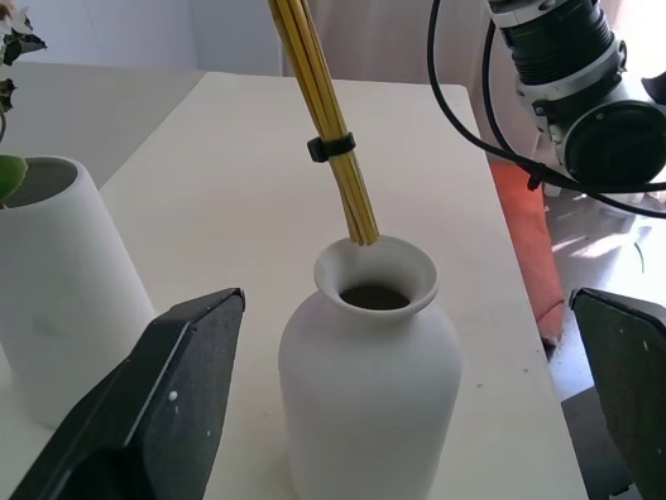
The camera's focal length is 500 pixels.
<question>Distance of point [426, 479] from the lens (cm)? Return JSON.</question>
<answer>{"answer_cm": 22.0}</answer>
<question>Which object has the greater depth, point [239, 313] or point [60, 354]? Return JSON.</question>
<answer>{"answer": "point [60, 354]"}</answer>
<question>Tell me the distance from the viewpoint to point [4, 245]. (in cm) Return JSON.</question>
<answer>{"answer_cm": 21.1}</answer>
